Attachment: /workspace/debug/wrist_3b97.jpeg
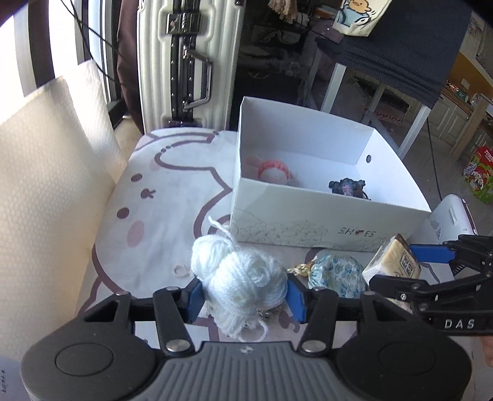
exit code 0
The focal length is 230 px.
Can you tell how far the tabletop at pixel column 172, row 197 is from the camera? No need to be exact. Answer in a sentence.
The camera sees the tabletop at pixel column 172, row 197 at a depth of 37 cm.
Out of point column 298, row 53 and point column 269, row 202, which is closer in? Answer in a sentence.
Of point column 298, row 53 and point column 269, row 202, the one in front from the camera's view is point column 269, row 202.
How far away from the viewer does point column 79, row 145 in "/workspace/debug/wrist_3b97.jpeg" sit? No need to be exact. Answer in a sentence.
In camera coordinates, point column 79, row 145 in "/workspace/debug/wrist_3b97.jpeg" has a depth of 30 cm.
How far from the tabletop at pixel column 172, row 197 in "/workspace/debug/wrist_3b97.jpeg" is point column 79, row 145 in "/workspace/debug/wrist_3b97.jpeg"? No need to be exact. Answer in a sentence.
The 3D distance between point column 79, row 145 in "/workspace/debug/wrist_3b97.jpeg" and the tabletop at pixel column 172, row 197 in "/workspace/debug/wrist_3b97.jpeg" comes to 20 cm.
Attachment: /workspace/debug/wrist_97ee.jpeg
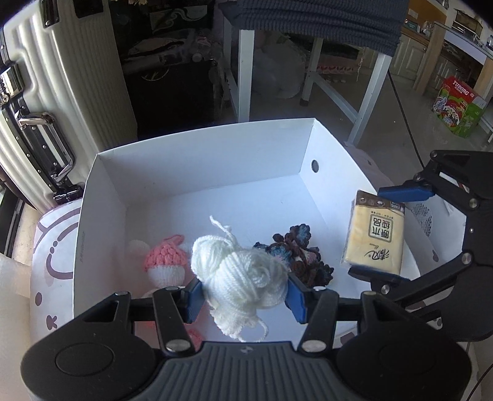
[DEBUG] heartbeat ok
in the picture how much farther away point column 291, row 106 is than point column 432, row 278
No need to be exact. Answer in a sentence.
Along the optical axis, point column 291, row 106 is offset behind point column 432, row 278 by 73 cm.
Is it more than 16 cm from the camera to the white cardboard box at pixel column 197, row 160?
yes
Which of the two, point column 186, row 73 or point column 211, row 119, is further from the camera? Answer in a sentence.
Of point column 186, row 73 and point column 211, row 119, the more remote from the camera is point column 211, row 119.
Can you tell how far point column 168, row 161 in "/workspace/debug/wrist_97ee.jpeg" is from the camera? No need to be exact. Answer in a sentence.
The camera sees point column 168, row 161 in "/workspace/debug/wrist_97ee.jpeg" at a depth of 29 cm.
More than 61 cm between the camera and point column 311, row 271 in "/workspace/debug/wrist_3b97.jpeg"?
no
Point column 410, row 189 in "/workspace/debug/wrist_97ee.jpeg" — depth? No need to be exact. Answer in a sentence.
Along the camera's viewing axis, point column 410, row 189 in "/workspace/debug/wrist_97ee.jpeg" is 15 cm out.
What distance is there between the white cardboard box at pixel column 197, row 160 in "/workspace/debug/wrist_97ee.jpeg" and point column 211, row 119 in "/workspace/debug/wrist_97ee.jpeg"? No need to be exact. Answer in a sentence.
Measured in 3D, the distance from the white cardboard box at pixel column 197, row 160 in "/workspace/debug/wrist_97ee.jpeg" to point column 211, row 119 in "/workspace/debug/wrist_97ee.jpeg" is 46 cm.
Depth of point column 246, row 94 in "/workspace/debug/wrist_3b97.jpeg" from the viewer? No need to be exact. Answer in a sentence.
The range from the camera to point column 246, row 94 in "/workspace/debug/wrist_3b97.jpeg" is 77 cm.
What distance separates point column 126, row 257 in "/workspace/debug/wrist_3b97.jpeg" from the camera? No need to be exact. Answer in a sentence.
The distance from the camera to point column 126, row 257 in "/workspace/debug/wrist_3b97.jpeg" is 30 cm.
